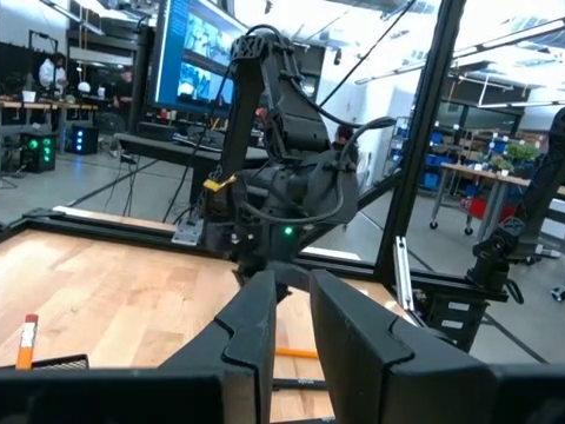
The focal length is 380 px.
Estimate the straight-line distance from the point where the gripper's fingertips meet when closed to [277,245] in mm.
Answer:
330

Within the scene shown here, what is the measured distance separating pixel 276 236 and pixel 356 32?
525.2cm

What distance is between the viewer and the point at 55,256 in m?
0.62

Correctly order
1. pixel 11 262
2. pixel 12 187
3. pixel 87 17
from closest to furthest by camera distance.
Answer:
1. pixel 11 262
2. pixel 12 187
3. pixel 87 17

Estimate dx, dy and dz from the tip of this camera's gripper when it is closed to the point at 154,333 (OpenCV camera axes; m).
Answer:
(-0.163, 0.133, 0.357)

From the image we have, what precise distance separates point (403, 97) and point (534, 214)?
178.14 inches

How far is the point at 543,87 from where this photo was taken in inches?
201.94

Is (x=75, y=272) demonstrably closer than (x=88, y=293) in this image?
No

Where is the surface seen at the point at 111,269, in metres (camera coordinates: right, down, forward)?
(-0.288, 0.096, 0.618)

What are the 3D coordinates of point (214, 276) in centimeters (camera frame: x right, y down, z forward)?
(-12.2, 11.5, 67.7)

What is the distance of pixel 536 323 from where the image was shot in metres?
2.97

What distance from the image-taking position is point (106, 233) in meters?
0.73

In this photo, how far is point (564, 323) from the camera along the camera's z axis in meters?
3.07

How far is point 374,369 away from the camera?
0.06 m

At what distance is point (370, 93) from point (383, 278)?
466.4 cm

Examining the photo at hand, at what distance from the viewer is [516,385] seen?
36mm

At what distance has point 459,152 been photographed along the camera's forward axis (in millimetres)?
5233

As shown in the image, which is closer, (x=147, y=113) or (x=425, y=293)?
(x=425, y=293)

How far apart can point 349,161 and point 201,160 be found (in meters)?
0.91

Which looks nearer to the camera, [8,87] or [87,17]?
[8,87]

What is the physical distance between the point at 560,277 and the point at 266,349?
17.198ft

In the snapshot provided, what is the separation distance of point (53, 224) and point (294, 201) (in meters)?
0.55

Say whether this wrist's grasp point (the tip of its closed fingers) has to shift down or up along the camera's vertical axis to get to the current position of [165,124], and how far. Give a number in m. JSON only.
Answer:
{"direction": "up", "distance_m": 0.370}

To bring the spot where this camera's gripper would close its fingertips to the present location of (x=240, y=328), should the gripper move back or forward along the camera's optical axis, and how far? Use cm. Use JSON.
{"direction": "back", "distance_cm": 4.0}

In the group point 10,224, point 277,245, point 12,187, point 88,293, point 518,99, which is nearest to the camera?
point 277,245

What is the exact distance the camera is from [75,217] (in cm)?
78.0

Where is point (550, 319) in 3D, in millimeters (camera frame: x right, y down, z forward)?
(2080, 842, 3101)
